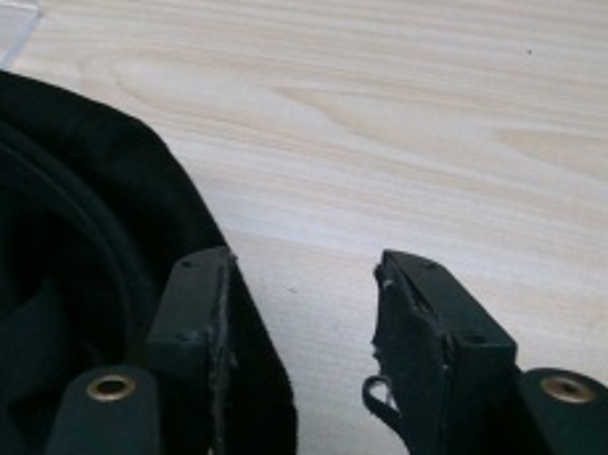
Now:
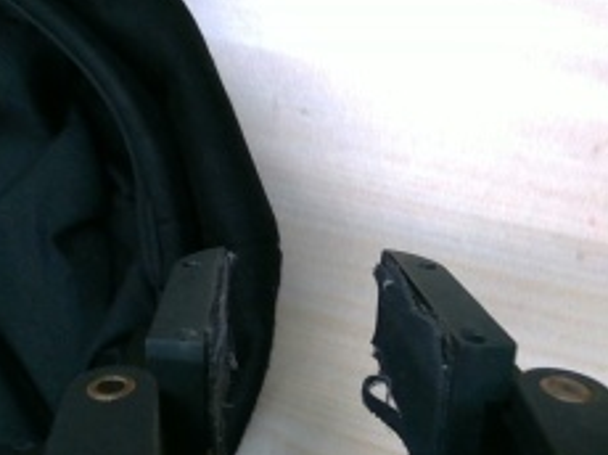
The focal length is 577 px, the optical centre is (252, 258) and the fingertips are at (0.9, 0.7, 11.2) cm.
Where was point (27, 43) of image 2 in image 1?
[9, 205]
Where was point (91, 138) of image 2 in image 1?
[64, 307]
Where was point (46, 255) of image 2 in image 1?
out of view
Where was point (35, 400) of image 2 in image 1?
out of view
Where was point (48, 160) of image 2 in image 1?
[13, 324]
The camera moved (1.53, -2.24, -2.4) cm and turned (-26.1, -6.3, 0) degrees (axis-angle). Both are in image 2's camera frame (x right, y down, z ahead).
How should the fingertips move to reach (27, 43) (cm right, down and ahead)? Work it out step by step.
Match in image 1: (9, 205)
Lens distortion: small
Corrected for the turn = (9, 205) rotated by (26.1, 6.3, 0) degrees = (49, -84)
Shift in y = -84 - 43 = -127 px
Pixels from centre = -84 - 258 = -342 px
Depth = (focal length * move down - pixels from centre * move ahead) / shift = (577 * (-2.24) - (-342) * (-2.4)) / (-127) = (-1292.48 - 820.8) / (-127) = -2113.28 / (-127) = 16.6 cm
Right of the camera = (x - centre x) * depth / focal length = (27 - 252) * 16.6 / 577 = -6.5 cm
Down from the camera = (y - centre y) * depth / focal length = (43 - 258) * 16.6 / 577 = -6.2 cm
From the fingertips = (right, down, depth) - fingertips = (-6.5, -6.2, 16.6) - (0.9, 0.7, 11.2) = (-7.4, -6.9, 5.4) cm
Between the fingers? no
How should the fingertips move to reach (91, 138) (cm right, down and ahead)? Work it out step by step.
Match in image 1: (64, 307)
Lens distortion: small
Corrected for the turn = (64, 307) rotated by (26.1, 6.3, 0) degrees = (123, 36)
Shift in y = 36 - 138 = -102 px
Pixels from centre = 36 - 258 = -222 px
Depth = (focal length * move down - pixels from centre * move ahead) / shift = (577 * (-2.24) - (-222) * (-2.4)) / (-102) = (-1292.48 - 532.8) / (-102) = -1825.28 / (-102) = 17.9 cm
Right of the camera = (x - centre x) * depth / focal length = (91 - 252) * 17.9 / 577 = -5.0 cm
Down from the camera = (y - centre y) * depth / focal length = (138 - 258) * 17.9 / 577 = -3.7 cm
From the fingertips = (right, down, depth) - fingertips = (-5.0, -3.7, 17.9) - (0.9, 0.7, 11.2) = (-5.9, -4.4, 6.7) cm
Between the fingers? no
